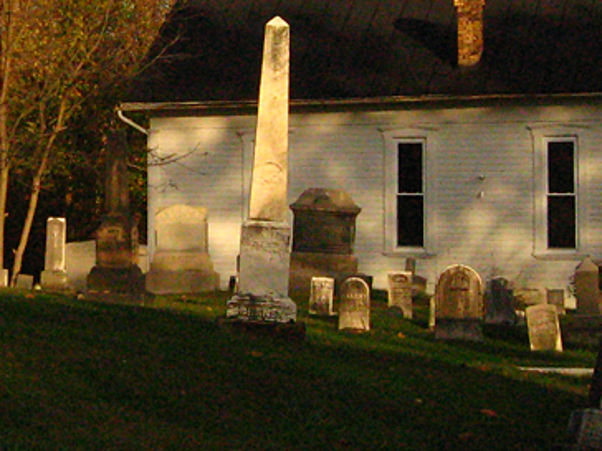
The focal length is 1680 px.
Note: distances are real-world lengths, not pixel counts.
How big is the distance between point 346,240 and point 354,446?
52.7 ft

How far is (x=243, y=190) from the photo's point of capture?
33038 millimetres

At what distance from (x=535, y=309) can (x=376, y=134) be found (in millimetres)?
13051

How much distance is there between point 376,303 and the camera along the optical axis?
27593 mm

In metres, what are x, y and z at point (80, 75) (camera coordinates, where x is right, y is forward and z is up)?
(-4.47, 34.05, 3.05)

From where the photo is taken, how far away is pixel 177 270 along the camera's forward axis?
2771 centimetres

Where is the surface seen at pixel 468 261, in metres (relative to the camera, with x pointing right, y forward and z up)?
(3.07, 32.26, -0.65)

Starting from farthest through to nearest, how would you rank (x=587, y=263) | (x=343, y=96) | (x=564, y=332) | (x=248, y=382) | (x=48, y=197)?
(x=48, y=197) > (x=343, y=96) > (x=587, y=263) > (x=564, y=332) > (x=248, y=382)

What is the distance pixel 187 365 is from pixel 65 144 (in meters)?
22.6

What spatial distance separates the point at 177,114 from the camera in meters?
33.4

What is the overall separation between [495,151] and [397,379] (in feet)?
58.1

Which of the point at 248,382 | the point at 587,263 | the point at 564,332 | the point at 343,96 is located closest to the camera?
the point at 248,382

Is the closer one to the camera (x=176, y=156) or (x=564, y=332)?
(x=564, y=332)

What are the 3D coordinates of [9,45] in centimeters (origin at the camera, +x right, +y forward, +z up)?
(-549, 3140, 339)

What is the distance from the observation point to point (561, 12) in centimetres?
3343

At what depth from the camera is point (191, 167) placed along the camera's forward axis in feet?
110

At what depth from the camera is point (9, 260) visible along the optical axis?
36.5 m

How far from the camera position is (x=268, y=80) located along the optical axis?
1906 cm

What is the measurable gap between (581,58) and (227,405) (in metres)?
20.8

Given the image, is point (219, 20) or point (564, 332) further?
point (219, 20)

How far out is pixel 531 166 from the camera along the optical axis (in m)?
32.1

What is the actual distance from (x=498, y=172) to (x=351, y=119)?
115 inches
